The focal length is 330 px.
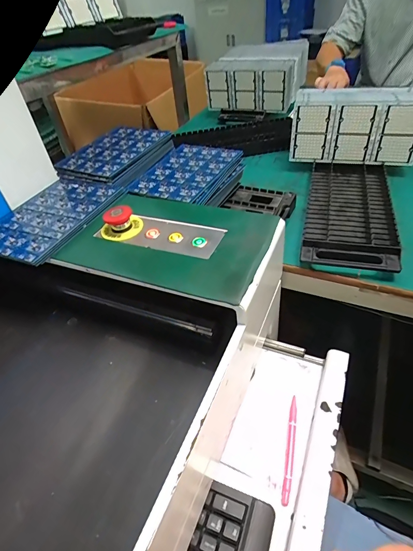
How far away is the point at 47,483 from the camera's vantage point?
31.8 cm

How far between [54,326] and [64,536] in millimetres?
259

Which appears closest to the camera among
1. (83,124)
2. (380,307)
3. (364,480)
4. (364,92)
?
(380,307)

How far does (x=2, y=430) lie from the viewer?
36.9 cm

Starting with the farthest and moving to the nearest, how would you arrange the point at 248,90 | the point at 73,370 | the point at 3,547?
the point at 248,90 > the point at 73,370 > the point at 3,547

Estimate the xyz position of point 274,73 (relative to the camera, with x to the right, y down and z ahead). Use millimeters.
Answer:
(192, -572, 926)

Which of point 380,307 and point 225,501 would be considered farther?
point 380,307

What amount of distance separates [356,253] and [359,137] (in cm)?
32.1

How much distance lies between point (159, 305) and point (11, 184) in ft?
1.136

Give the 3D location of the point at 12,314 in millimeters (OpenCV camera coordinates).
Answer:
(-292, 59, 491)

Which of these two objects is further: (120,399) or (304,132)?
(304,132)

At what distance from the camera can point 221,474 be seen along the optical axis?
0.402 metres

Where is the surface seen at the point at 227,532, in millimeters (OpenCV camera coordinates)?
(22, 271, 344)

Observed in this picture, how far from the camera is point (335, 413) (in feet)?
1.377

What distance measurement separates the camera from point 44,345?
0.448 metres

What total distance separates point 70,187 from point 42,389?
0.328 meters

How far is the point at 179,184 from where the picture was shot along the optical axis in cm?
55.1

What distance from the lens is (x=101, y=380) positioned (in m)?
0.400

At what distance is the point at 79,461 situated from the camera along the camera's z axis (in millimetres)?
328

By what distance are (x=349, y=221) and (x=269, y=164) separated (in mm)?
303

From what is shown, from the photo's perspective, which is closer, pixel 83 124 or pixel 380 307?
pixel 380 307

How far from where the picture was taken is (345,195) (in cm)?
63.4

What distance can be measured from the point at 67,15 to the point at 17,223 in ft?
1.857
